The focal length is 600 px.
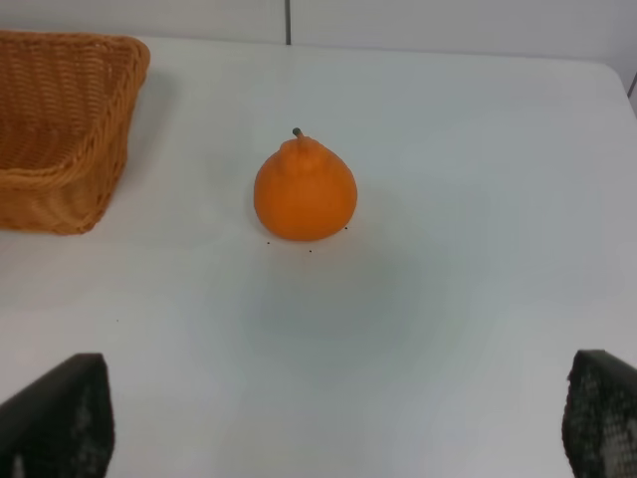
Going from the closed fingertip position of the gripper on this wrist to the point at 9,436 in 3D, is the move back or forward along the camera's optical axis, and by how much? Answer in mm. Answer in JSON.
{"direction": "back", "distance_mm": 31}

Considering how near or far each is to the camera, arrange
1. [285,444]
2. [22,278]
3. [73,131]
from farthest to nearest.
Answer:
[73,131] → [22,278] → [285,444]

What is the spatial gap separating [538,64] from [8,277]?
0.563 metres

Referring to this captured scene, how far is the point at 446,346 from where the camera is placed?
434 mm

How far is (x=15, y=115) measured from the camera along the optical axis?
23.19 inches

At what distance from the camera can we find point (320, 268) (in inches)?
18.91

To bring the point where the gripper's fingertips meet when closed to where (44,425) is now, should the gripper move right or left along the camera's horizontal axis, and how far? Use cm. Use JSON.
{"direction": "left", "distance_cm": 4.6}

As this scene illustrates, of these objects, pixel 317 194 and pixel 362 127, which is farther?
pixel 362 127

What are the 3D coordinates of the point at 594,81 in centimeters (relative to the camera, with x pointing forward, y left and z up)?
(64.8, -29.0, 16.8)

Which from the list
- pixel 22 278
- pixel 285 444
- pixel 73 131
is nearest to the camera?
pixel 285 444

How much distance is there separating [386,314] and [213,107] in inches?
11.76

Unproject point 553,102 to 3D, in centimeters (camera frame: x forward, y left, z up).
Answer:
(62.3, -23.8, 14.0)

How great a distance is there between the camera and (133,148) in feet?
1.889

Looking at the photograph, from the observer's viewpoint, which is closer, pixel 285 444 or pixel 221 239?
pixel 285 444

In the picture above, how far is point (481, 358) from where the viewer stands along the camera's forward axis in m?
0.428

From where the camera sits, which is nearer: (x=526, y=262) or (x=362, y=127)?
(x=526, y=262)

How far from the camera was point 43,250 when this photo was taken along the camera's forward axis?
1.617 feet

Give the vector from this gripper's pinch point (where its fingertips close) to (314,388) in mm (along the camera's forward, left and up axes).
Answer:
(293, 7, -71)

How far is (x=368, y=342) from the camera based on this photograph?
17.18 inches

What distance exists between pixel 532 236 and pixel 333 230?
0.164m

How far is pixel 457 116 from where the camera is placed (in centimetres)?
61.0

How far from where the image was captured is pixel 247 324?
44.7 cm

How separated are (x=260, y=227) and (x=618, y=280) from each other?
28.6cm

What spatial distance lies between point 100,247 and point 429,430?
0.293m

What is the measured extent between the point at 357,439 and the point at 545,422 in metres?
0.123

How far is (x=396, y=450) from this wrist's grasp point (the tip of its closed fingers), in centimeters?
28.9

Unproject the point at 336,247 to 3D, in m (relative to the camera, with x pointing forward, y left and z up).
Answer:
(0.495, -0.013, -0.006)
